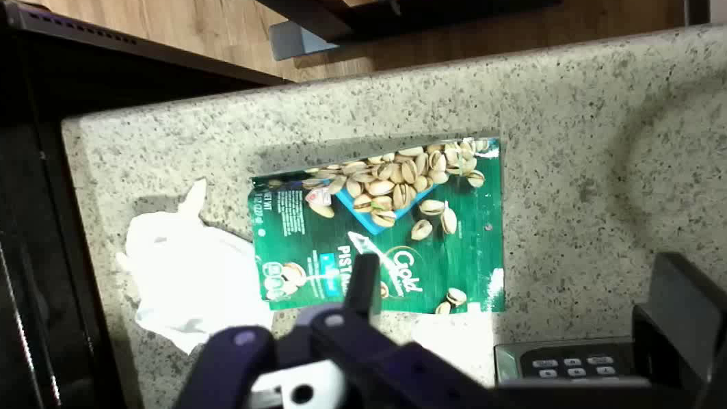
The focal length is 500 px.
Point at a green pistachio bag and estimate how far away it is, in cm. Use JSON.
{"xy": [456, 245], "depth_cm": 41.0}
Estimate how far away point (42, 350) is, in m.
0.403
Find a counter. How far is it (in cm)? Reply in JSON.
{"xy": [566, 151], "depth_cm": 39.6}
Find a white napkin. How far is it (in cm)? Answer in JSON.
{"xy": [195, 280], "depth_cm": 44.6}
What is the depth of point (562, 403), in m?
0.090
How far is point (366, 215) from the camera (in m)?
0.385
